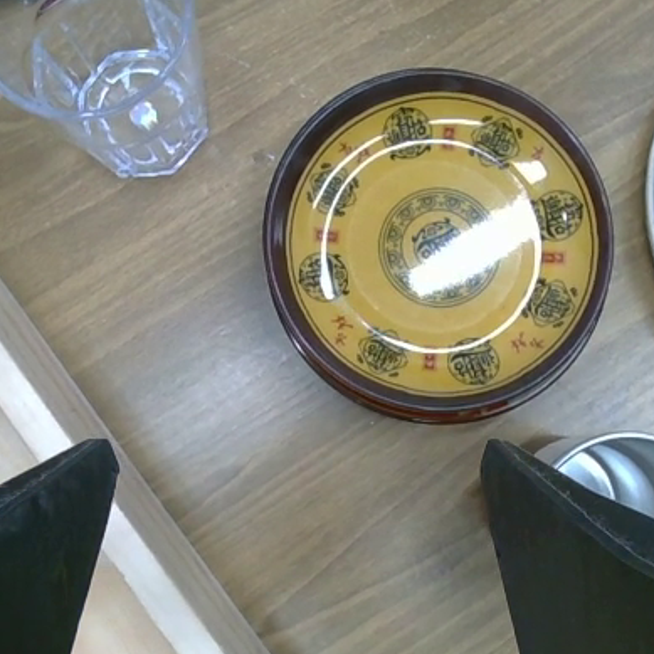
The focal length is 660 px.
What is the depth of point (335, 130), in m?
0.295
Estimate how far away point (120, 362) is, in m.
0.320
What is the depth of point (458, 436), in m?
0.317
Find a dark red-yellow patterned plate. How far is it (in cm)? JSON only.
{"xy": [437, 221], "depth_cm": 30.0}
